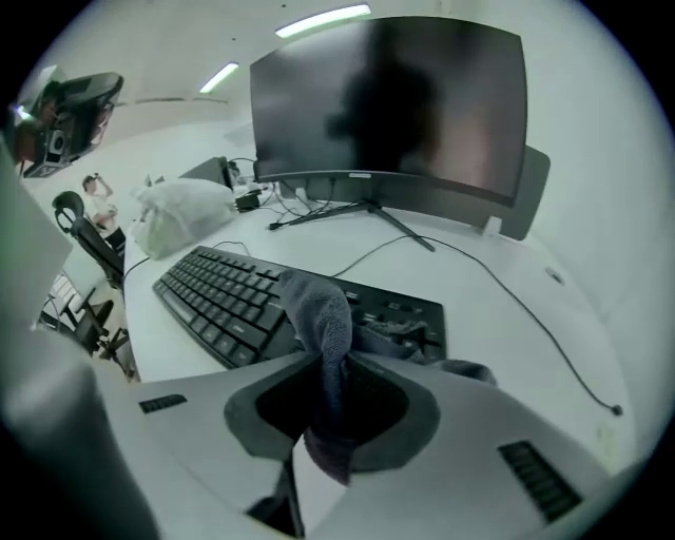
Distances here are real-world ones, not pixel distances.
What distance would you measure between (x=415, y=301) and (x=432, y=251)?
6.38 inches

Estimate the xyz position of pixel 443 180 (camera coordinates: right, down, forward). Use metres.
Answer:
(0.198, -0.171, 0.241)

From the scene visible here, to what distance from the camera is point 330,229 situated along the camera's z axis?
0.350 m

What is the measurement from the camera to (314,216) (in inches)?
15.58

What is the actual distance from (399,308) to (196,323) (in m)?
0.218

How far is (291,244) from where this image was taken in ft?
1.004

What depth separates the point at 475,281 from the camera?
204 mm

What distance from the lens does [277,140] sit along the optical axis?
0.323m

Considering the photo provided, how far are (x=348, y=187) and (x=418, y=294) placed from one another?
39.2 cm

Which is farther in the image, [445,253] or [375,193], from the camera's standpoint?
[375,193]

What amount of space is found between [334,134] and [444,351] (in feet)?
1.316

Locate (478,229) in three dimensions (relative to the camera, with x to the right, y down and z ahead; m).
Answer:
(0.387, -0.118, 0.346)

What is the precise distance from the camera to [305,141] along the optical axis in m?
0.303

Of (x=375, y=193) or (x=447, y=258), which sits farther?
(x=375, y=193)

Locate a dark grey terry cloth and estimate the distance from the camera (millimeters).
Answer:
[322, 315], 115 millimeters

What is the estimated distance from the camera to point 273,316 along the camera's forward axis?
145 mm

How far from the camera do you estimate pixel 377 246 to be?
11.27 inches

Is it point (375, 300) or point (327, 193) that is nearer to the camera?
point (375, 300)
